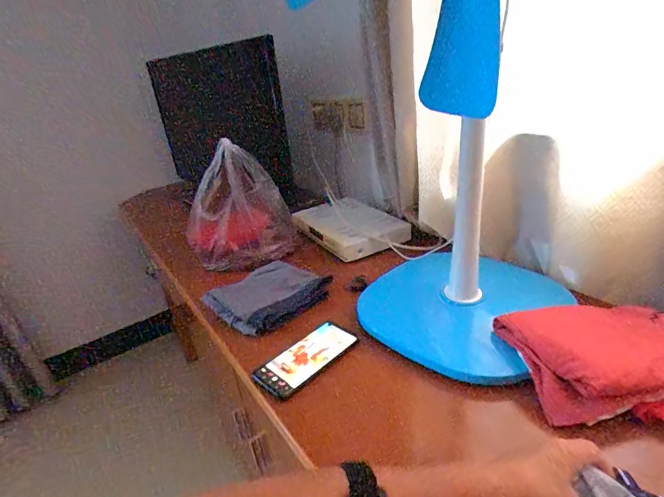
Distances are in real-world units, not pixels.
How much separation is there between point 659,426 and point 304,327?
48.5cm

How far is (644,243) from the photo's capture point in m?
0.59

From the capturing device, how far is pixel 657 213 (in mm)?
574

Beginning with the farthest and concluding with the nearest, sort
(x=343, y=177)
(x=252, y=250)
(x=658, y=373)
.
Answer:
(x=343, y=177)
(x=252, y=250)
(x=658, y=373)

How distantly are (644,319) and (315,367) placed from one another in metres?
0.45

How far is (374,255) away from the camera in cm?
85.4

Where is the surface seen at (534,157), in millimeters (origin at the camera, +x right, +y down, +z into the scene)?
(372, -167, 708)

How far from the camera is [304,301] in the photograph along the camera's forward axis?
0.71 meters

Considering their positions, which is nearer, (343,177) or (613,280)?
(613,280)

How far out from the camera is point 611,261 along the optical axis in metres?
0.63

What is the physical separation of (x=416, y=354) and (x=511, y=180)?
38.4 cm

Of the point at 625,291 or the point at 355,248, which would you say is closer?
the point at 625,291

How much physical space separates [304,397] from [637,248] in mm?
558

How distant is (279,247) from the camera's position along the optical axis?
857 millimetres

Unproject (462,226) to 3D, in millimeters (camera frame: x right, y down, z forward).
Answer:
(197, -33, 583)

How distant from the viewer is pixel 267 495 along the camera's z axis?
0.28m

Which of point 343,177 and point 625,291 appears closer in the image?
point 625,291

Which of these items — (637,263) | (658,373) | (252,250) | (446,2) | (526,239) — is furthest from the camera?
(252,250)

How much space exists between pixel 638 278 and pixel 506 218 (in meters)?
0.24

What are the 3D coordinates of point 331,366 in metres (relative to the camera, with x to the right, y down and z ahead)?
(-0.001, 0.172, 0.562)

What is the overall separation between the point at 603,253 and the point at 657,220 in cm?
8.7

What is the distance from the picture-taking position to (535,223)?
2.470ft

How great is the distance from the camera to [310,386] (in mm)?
532
